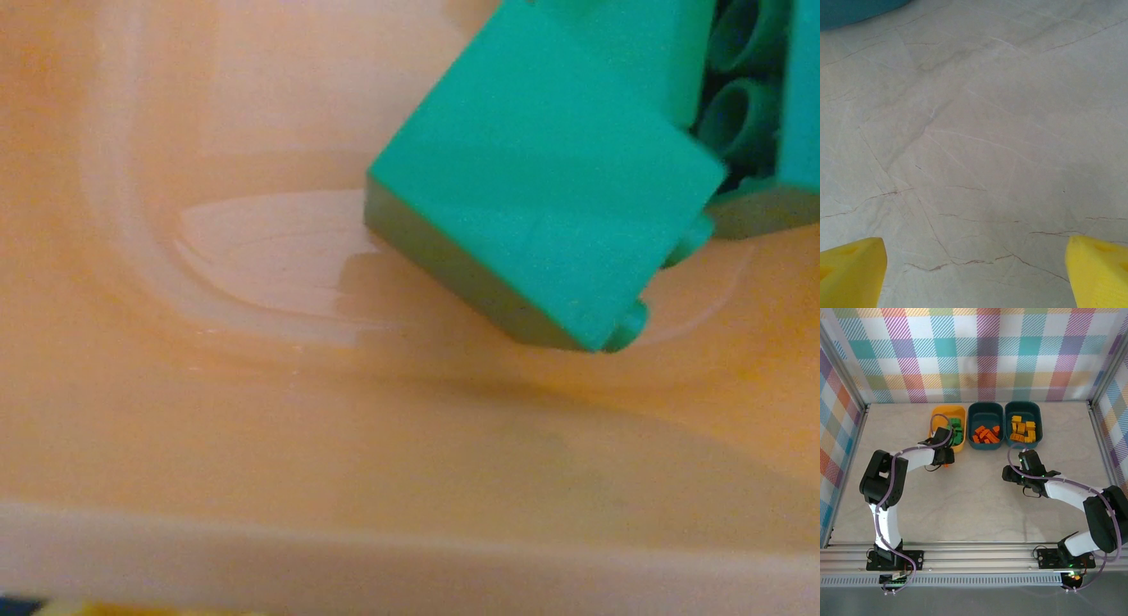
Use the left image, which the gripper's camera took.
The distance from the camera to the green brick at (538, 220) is 6.5 cm.
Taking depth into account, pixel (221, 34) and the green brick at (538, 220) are 7.3 cm apart.
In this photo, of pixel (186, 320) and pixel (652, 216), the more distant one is pixel (186, 320).
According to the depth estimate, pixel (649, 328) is 9.8 cm from the camera.
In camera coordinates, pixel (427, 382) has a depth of 9.3 cm.
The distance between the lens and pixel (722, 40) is 8.3 cm.
